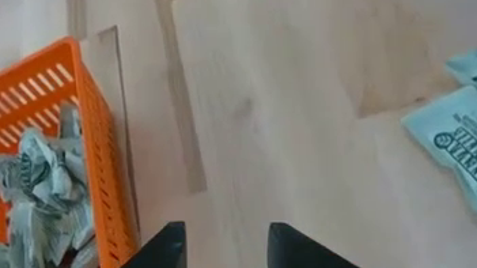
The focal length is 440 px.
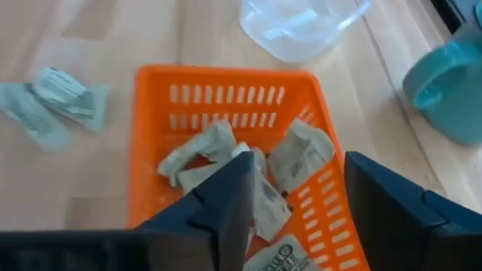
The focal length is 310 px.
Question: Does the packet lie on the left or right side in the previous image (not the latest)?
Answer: Right

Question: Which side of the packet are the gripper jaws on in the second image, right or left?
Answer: Right

